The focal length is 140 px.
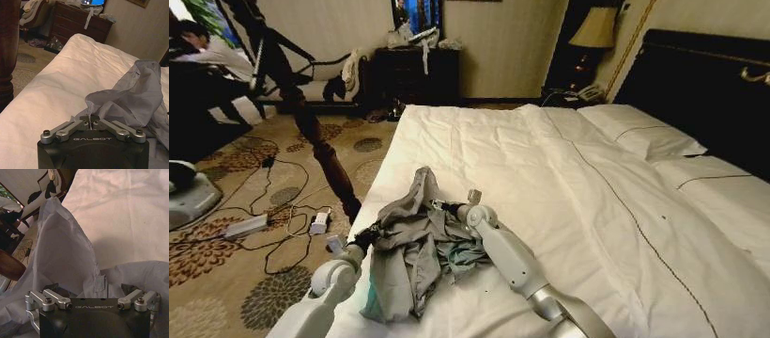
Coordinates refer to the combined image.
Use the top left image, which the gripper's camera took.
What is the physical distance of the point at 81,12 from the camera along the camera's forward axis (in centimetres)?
271.1

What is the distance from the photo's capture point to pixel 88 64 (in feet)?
2.134

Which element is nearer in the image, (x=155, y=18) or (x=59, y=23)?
(x=59, y=23)

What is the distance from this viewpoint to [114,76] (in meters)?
0.631

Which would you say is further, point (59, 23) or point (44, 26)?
point (44, 26)

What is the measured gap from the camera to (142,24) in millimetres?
3263

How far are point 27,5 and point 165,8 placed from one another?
2.914 m

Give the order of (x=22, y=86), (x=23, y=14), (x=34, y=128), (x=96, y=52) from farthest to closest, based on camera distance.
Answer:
(x=23, y=14), (x=22, y=86), (x=96, y=52), (x=34, y=128)

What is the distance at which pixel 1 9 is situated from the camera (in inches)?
15.54

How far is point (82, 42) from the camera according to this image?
1.182 metres

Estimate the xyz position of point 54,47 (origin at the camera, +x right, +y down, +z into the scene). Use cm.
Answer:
(-61.3, -76.3, 280.9)

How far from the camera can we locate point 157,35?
3362 millimetres

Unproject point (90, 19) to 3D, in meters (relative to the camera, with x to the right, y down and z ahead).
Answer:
(0.114, -1.296, 2.757)

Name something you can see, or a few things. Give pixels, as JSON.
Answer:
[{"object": "grey fabric", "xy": [136, 91]}]

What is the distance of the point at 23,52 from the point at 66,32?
3.463ft

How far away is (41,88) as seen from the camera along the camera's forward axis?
0.371m

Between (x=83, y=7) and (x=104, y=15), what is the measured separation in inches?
16.89

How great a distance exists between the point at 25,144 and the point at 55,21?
9.692ft
